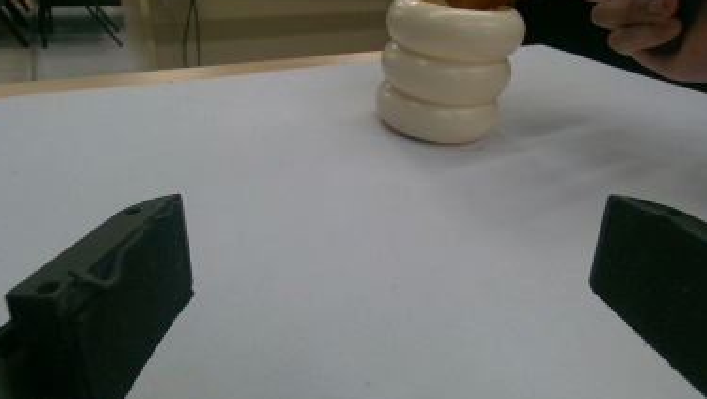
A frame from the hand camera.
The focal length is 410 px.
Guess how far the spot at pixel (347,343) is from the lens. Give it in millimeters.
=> It's roughly 169 millimeters from the lens.
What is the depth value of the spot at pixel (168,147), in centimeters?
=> I'd estimate 29 centimeters.
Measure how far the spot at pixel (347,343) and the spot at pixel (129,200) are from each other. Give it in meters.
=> roughly 0.15 meters
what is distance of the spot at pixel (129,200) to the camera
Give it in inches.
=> Depth: 9 inches.
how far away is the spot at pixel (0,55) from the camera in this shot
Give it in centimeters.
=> It's 245 centimeters away.
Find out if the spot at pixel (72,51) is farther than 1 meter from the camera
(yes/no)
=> Yes.
